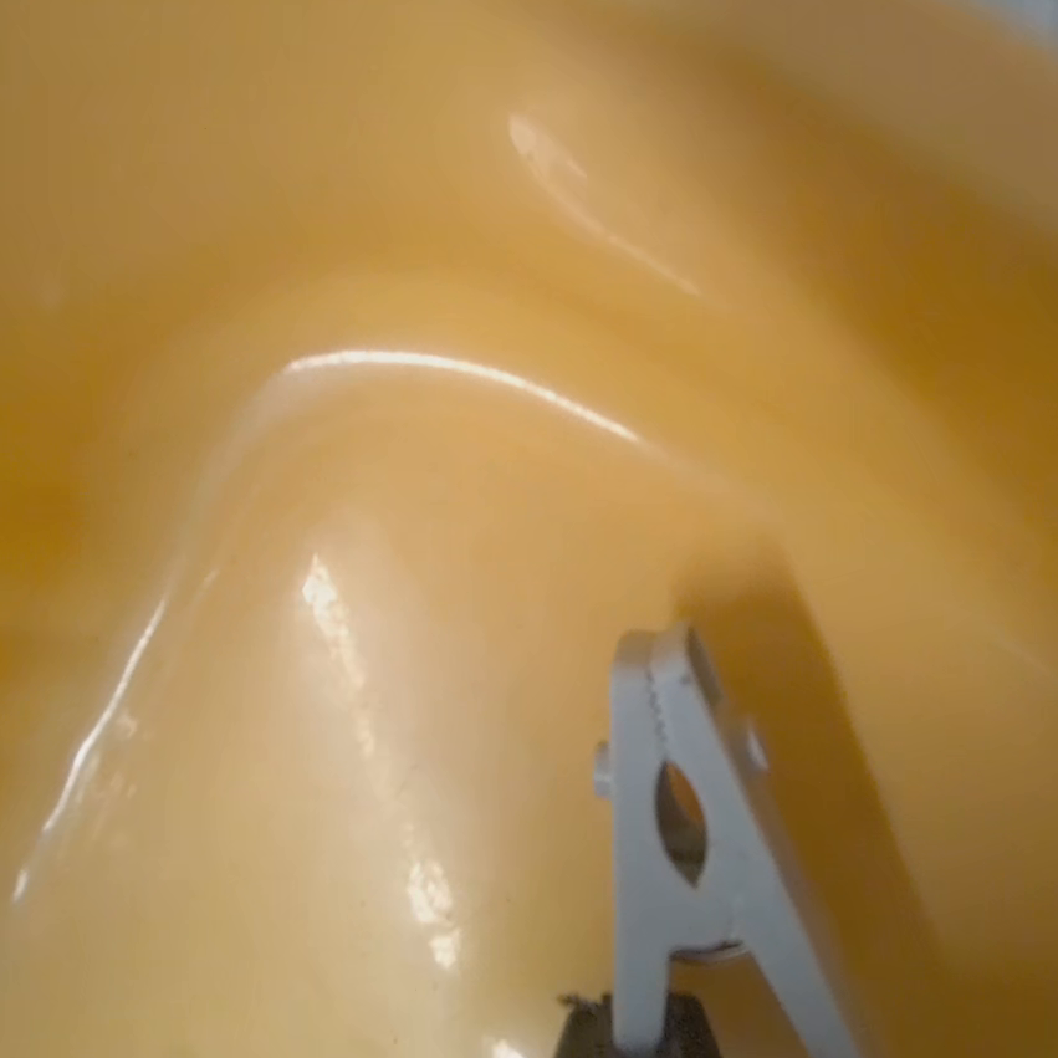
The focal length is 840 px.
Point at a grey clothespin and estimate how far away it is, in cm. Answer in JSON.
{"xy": [711, 888], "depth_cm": 9.2}
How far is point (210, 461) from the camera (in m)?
0.092
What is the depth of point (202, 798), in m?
0.101
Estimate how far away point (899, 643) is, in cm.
10.0
